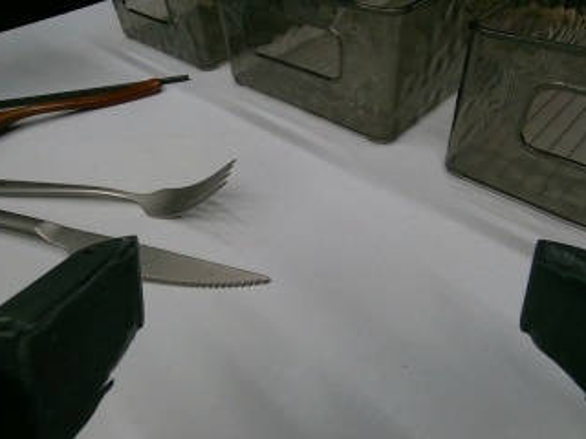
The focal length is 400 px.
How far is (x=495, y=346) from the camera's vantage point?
5.76 inches

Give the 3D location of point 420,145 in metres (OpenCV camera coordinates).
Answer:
(0.075, -0.044, 0.236)

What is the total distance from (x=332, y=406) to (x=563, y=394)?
0.077 metres

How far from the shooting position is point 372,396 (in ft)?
0.453

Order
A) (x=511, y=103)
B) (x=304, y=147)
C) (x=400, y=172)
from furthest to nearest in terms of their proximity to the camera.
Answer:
1. (x=304, y=147)
2. (x=400, y=172)
3. (x=511, y=103)

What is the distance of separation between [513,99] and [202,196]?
157 millimetres

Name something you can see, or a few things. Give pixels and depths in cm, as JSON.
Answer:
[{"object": "spoon", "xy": [13, 114], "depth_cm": 29.0}, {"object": "knife", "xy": [174, 267], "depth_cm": 18.6}, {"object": "fork", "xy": [123, 194], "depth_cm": 22.6}]

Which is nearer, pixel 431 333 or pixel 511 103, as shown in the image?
pixel 431 333

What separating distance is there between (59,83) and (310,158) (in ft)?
0.845

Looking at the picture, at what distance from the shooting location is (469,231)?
18.6cm

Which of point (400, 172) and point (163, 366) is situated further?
point (400, 172)

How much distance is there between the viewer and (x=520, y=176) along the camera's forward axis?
0.189 m

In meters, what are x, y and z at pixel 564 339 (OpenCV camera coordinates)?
(0.053, 0.024, 0.078)

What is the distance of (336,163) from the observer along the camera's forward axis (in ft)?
0.758

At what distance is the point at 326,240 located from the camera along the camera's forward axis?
0.191 m

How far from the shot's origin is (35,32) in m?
0.453

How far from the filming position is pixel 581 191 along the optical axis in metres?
0.173

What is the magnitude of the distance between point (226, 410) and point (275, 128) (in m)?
0.178
